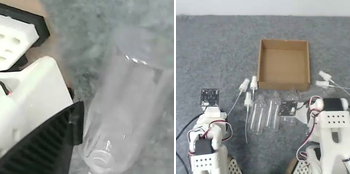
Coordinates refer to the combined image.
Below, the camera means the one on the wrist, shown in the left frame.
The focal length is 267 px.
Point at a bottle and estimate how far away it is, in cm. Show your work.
Position in the image: (137, 74)
Endpoints: (93, 96), (158, 117)
Apparent span = √((158 - 93)² + (117 - 96)²) = 68 px
Physical span ≈ 4.8 cm
Depth = focal length · physical span / apparent span = 267 · 4.8 / 68 = 18.8 cm
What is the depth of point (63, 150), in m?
0.105
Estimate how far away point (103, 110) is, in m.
0.191
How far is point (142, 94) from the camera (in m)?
0.178
